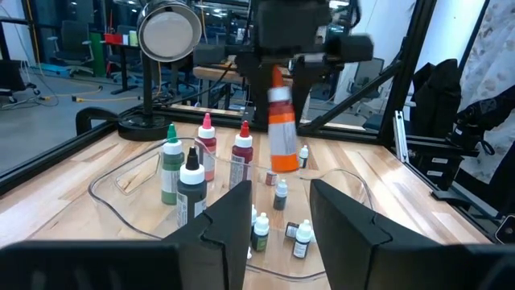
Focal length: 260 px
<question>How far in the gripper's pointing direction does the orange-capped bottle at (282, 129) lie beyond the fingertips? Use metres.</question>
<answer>~0.180m.</answer>
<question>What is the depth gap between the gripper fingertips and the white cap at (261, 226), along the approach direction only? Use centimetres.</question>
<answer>~16.8cm.</answer>
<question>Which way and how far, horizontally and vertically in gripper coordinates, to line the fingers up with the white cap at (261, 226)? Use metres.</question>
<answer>Left 0.008m, then down 0.142m.</answer>
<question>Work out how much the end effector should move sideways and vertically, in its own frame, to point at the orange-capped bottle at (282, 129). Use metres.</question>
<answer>Right 0.014m, then down 0.023m.</answer>
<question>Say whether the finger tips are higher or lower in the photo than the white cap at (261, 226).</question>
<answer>Higher.</answer>
